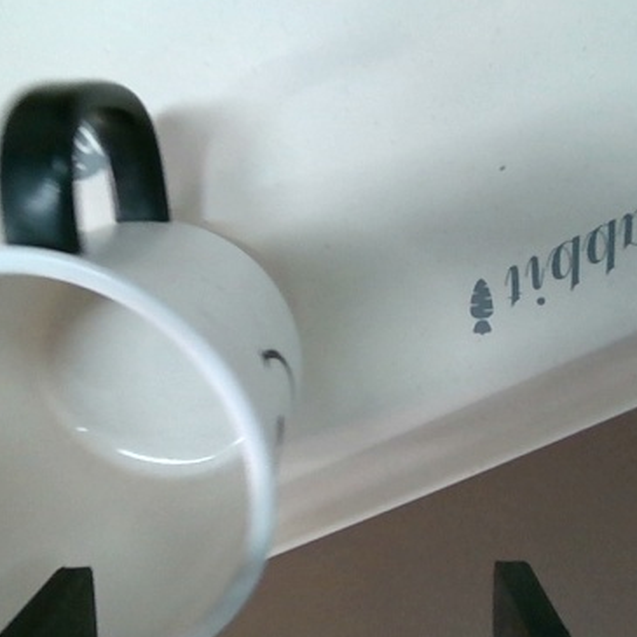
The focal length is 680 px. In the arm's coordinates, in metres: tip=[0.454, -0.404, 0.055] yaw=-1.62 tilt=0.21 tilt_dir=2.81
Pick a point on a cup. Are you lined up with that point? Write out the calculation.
Cup: at (39, 404)
Spot straight below the gripper: (319, 462)
Error right in the picture ≈ -0.080 m
Error up in the picture ≈ 0.029 m
Picture right, in the arm's axes = (cos(yaw), sin(yaw)) = (cos(-1.62), sin(-1.62)) = (-0.049, -0.999)
Picture up, in the arm's axes = (-sin(yaw), cos(yaw)) = (0.999, -0.049)
Move = error right · picture right + error up · picture up = -0.080 · (-0.049, -0.999) + 0.029 · (0.999, -0.049) = (0.033, 0.078) m
Target = tip + move = (0.454, -0.404) + (0.033, 0.078) = (0.487, -0.326) m
Distance to move = √(0.033² + 0.078²) = 0.085 m
Lined up (within 0.02 m)? 0.085 ≥ 0.02, so no
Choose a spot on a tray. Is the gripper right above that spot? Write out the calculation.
Tray: at (534, 149)
Spot straight below the gripper: (319, 462)
Error right in the picture ≈ 0.065 m
Error up in the picture ≈ 0.098 m
Picture right, in the arm's axes = (cos(yaw), sin(yaw)) = (cos(-1.62), sin(-1.62)) = (-0.049, -0.999)
Picture up, in the arm's axes = (-sin(yaw), cos(yaw)) = (0.999, -0.049)
Move = error right · picture right + error up · picture up = 0.065 · (-0.049, -0.999) + 0.098 · (0.999, -0.049) = (0.095, -0.070) m
Target = tip + move = (0.454, -0.404) + (0.095, -0.070) = (0.549, -0.474) m
Distance to move = √(0.095² + (-0.070)²) = 0.118 m
Lined up (within 0.02 m)? 0.118 ≥ 0.02, so no
